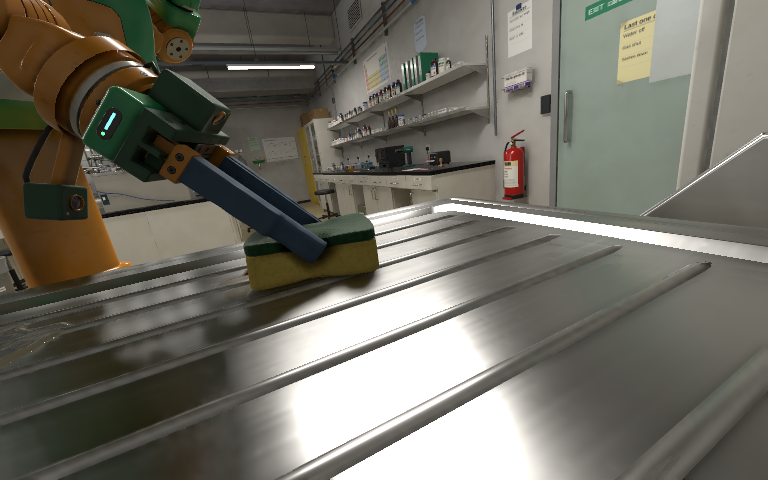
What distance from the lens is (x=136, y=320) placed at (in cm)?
19.9

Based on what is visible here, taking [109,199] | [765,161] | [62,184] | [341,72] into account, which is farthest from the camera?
[341,72]

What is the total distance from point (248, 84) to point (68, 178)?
7.20 meters

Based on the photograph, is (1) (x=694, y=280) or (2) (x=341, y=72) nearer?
(1) (x=694, y=280)

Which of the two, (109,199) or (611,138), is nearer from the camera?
(611,138)

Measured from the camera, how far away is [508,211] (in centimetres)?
32.9

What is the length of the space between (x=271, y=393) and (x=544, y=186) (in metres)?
2.56

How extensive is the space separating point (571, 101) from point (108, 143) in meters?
2.39

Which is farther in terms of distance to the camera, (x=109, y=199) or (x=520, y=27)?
(x=109, y=199)

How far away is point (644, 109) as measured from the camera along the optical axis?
1.62 meters

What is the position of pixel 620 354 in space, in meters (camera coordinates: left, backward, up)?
(-0.089, -0.114, -0.043)

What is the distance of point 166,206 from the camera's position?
2.71m

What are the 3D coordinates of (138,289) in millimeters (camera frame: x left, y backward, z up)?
(209, -259, -42)

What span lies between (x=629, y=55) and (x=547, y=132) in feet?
1.99

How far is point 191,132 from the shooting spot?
0.19m

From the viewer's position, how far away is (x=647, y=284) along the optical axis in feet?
0.52

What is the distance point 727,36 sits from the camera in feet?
2.38

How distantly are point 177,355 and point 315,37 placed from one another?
6.07m

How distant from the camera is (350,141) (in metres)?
4.97

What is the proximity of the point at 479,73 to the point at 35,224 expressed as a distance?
9.470ft

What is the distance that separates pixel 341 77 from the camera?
5373 millimetres

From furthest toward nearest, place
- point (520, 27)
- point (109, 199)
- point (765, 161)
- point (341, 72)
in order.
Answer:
point (341, 72) → point (109, 199) → point (520, 27) → point (765, 161)

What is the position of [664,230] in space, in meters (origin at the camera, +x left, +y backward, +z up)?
(-0.197, -0.213, 0.007)
